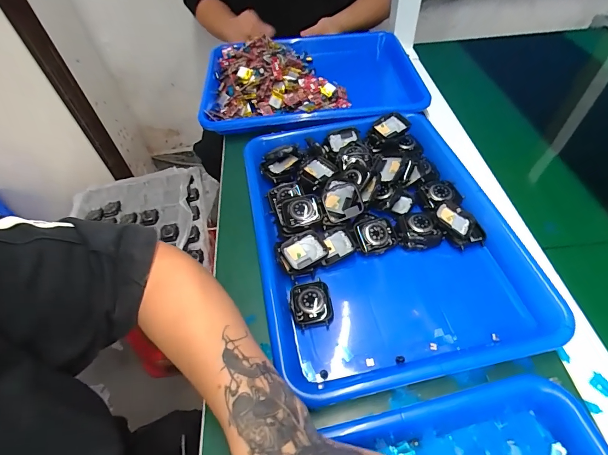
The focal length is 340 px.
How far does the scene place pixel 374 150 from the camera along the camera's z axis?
0.444 m

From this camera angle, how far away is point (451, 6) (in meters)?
1.099

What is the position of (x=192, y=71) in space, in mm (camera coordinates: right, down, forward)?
(-386, -542, 1195)

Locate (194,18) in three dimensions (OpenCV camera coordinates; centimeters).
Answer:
(-32.4, -62.1, 102.2)

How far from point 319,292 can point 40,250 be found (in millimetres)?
227

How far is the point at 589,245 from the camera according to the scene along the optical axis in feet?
3.099

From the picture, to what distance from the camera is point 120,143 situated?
124.3 centimetres

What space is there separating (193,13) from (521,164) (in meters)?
0.995

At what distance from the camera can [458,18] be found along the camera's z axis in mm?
1155

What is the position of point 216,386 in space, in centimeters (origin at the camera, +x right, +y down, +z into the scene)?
(-5.8, 10.5, 22.7)

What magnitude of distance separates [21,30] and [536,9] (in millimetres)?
1568

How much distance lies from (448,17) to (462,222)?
1079 mm

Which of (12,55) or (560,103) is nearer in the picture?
(560,103)

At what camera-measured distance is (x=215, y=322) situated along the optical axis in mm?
263

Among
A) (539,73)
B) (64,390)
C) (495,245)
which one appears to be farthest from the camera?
(539,73)

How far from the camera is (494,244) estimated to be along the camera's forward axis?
0.350 metres

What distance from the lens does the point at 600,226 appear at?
913 millimetres

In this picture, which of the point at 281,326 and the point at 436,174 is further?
the point at 436,174

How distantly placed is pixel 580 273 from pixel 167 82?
1.465 meters

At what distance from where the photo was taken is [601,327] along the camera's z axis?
3.115ft

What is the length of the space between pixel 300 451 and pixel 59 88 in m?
1.192

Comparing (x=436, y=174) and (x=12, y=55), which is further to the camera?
(x=12, y=55)

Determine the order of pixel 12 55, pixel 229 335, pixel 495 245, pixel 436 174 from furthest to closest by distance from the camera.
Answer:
pixel 12 55 > pixel 436 174 > pixel 495 245 > pixel 229 335
